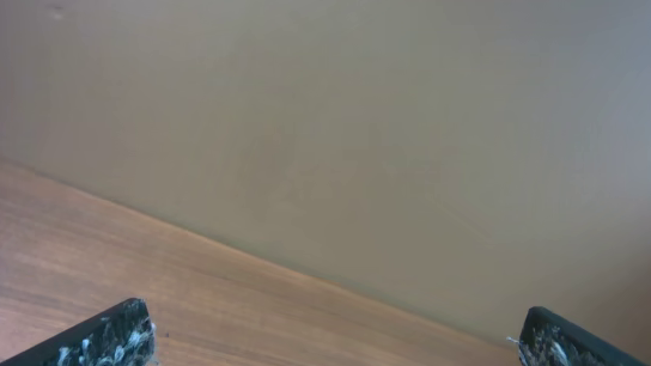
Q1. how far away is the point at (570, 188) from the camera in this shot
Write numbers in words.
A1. Sixty-eight centimetres

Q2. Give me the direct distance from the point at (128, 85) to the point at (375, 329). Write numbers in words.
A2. Fifty-three centimetres

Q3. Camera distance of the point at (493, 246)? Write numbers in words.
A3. Seventy centimetres

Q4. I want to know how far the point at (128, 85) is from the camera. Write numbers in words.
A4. Fifty-nine centimetres

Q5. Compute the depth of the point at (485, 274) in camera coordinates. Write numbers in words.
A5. Seventy-two centimetres

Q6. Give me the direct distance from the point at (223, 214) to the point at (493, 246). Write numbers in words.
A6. Forty-nine centimetres

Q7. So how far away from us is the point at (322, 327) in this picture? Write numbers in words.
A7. Fifty-six centimetres

